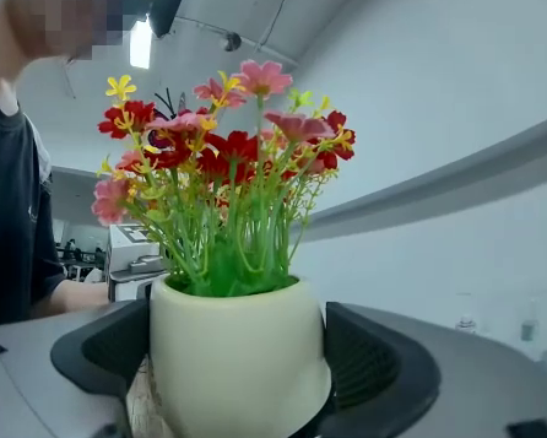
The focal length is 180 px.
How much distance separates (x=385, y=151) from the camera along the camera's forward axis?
88.0 cm

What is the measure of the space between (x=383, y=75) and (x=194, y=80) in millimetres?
2160

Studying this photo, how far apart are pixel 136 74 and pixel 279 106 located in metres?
1.962

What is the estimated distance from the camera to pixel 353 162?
105.1cm

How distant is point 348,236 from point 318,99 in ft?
3.505

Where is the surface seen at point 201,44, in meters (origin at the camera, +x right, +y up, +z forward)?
(-0.683, 1.910, 1.453)

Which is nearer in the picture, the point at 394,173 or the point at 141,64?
the point at 394,173

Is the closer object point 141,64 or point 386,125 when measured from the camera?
point 386,125

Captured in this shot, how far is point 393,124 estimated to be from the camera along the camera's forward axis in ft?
2.763

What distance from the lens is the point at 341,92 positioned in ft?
3.758

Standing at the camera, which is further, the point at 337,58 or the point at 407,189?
the point at 337,58

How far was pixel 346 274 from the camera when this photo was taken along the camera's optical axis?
1.154 m

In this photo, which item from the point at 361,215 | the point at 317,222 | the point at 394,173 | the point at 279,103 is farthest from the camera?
the point at 279,103

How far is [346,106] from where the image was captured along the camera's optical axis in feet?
3.636

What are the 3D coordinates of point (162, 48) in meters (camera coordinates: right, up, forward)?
(-1.152, 1.962, 1.387)

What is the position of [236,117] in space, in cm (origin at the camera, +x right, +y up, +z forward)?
(-49.6, 147.4, 242.8)

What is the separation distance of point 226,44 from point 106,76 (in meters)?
1.976

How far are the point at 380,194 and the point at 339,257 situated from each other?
48.4 centimetres

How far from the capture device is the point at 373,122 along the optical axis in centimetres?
94.2

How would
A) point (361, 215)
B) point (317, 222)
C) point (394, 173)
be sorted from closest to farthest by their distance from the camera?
point (394, 173) → point (361, 215) → point (317, 222)

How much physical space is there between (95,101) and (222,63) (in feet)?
7.236

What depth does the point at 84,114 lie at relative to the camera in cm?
167.4

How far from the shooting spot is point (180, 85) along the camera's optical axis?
193.8 centimetres
